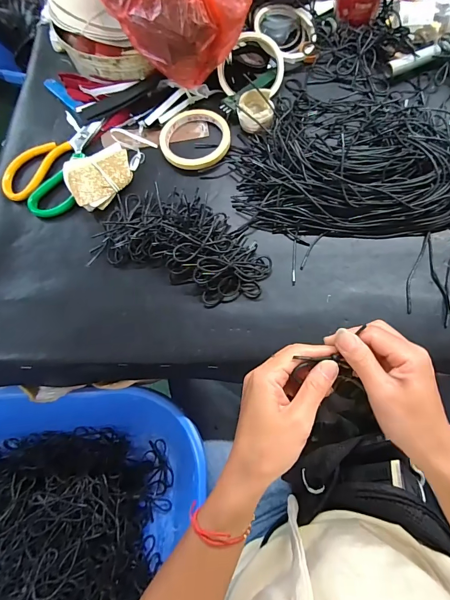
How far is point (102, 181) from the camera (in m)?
0.428
